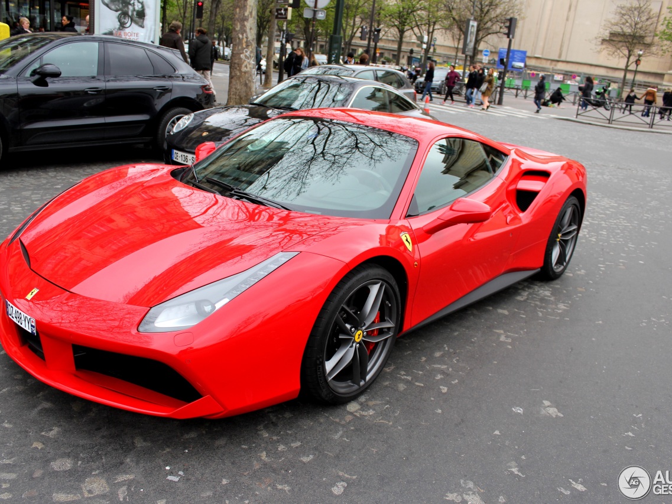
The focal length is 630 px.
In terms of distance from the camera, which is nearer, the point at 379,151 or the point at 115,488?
the point at 115,488

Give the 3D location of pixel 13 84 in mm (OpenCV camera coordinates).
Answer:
(-3500, -1824, 6763)

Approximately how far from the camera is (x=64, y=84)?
7171 mm

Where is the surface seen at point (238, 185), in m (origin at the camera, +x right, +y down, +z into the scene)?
(-0.54, -0.37, 3.47)

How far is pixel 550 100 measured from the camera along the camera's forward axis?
33.7 m

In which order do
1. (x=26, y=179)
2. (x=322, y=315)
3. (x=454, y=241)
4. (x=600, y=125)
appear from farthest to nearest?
(x=600, y=125) → (x=26, y=179) → (x=454, y=241) → (x=322, y=315)

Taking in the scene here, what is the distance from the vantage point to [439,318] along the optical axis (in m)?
3.74

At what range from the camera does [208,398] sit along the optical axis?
7.77ft

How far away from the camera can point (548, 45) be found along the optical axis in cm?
6717

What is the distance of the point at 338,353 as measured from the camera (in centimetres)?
292

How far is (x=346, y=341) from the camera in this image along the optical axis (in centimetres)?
294

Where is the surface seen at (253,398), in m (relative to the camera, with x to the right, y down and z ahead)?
(-0.33, 0.59, 2.50)

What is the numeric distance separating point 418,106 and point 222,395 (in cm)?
814

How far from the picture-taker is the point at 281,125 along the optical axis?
409cm

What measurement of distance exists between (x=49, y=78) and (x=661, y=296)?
21.9 feet

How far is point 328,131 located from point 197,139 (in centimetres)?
355

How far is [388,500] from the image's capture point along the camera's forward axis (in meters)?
2.42

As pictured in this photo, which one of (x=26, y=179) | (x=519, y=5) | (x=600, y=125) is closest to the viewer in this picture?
(x=26, y=179)

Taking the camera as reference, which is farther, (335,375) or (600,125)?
(600,125)

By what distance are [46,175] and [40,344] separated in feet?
17.2

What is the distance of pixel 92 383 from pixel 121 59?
635cm

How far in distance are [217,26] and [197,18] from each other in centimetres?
5210
